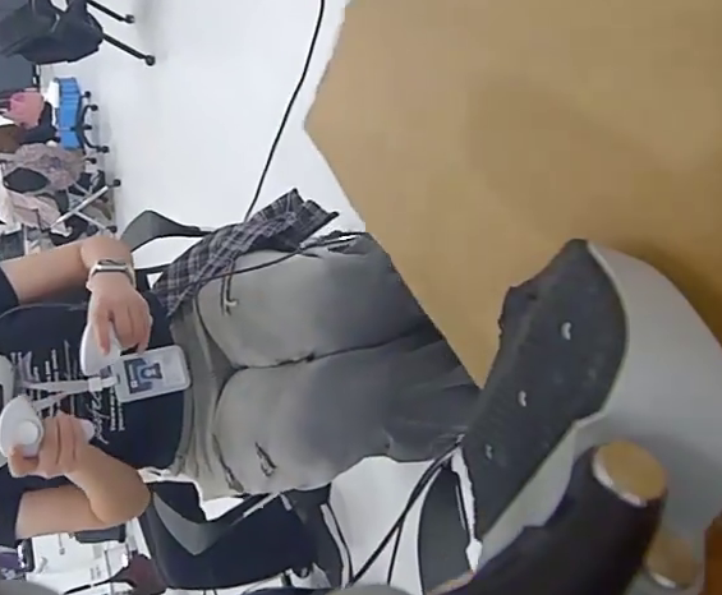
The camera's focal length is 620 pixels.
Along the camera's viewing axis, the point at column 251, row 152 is 203 centimetres out.
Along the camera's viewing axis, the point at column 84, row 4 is 269 centimetres out.
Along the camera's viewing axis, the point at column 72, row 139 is 401 centimetres out.
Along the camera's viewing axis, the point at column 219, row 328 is 87 centimetres out.
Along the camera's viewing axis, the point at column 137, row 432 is 91 centimetres out.
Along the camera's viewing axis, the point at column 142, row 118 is 299 centimetres out.
